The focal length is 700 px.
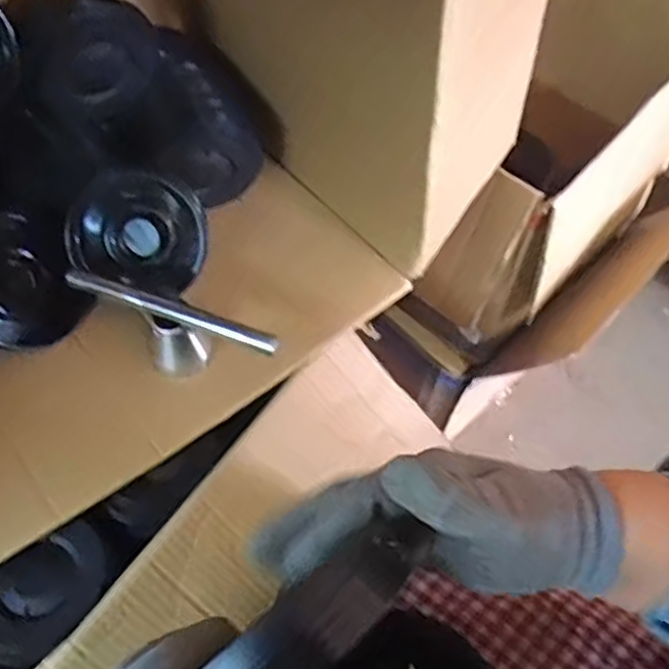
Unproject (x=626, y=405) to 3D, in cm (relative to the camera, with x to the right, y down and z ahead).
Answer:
(63.6, 15.6, 152.3)

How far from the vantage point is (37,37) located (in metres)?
0.573

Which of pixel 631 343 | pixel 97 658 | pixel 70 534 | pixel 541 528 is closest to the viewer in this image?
pixel 541 528

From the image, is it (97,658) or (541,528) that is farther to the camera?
(97,658)

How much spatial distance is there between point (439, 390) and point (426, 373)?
0.116 feet

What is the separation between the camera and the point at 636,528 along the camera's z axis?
32.7cm

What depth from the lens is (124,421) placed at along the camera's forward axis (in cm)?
59.9

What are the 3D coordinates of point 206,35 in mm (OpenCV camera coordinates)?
(-133, -313, 727)

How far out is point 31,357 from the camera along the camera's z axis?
2.035ft

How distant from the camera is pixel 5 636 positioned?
53.3 centimetres

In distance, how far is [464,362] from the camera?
1.068 metres

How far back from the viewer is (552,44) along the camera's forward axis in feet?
3.797

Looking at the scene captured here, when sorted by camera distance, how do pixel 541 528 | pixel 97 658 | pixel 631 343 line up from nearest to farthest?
1. pixel 541 528
2. pixel 97 658
3. pixel 631 343

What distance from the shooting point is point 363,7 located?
1.856 ft

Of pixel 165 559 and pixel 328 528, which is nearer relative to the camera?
pixel 328 528

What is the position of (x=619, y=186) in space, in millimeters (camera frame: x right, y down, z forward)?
(531, -276, 1305)

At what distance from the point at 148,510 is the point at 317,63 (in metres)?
0.430

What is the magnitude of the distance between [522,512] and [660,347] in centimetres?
143.8

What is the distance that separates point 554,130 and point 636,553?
110.3cm

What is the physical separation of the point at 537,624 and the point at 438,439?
322mm

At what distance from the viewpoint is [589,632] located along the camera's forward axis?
400 mm

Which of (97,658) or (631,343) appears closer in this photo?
(97,658)

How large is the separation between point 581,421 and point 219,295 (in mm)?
1052
